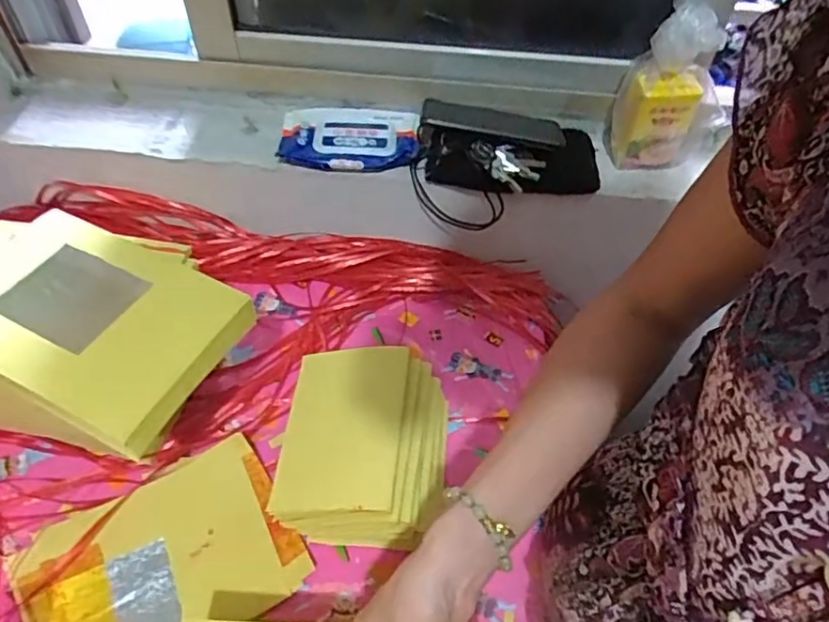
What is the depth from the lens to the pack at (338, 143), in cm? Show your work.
Edges: (280, 138), (420, 143)
Real size across the view ≈ 17.3 cm
Size in the image = √((420 - 280)² + (143 - 138)²) = 140 px
Focal length ≈ 600 px
Depth = focal length × real size / size in the image = 600 × 17.3 / 140 = 74.1 cm
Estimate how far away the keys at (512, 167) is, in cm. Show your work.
Edges: (470, 146), (538, 180)
Real size across the view ≈ 8.8 cm
Size in the image = √((538 - 470)² + (180 - 146)²) = 76 px
Depth = focal length × real size / size in the image = 600 × 8.8 / 76 = 69.5 cm
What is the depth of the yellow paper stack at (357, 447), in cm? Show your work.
Edges: (357, 348), (357, 545)
Real size across the view ≈ 19.2 cm
Size in the image = 545 - 348 = 197 px
Depth = focal length × real size / size in the image = 600 × 19.2 / 197 = 58.5 cm
